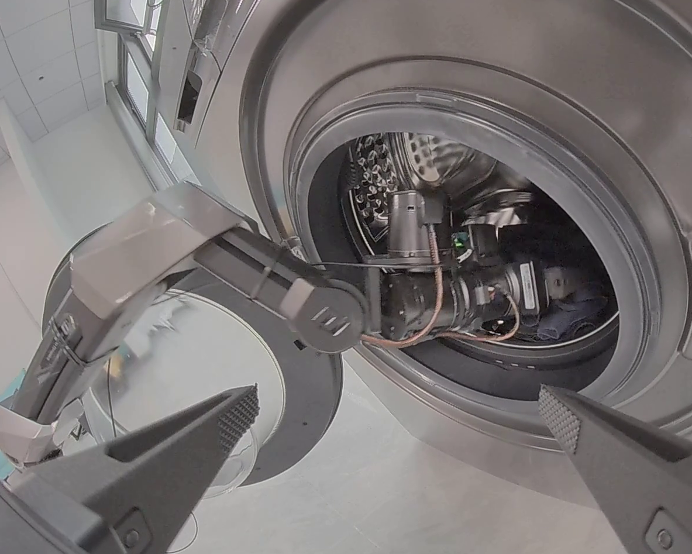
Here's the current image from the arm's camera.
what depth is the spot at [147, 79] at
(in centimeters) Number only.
196.4
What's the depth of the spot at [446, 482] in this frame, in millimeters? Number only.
524
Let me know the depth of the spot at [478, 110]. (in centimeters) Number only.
11.3
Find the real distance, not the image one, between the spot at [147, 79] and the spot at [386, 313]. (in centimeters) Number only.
288.2
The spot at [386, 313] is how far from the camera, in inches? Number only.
10.0
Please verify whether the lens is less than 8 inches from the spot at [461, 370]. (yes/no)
No
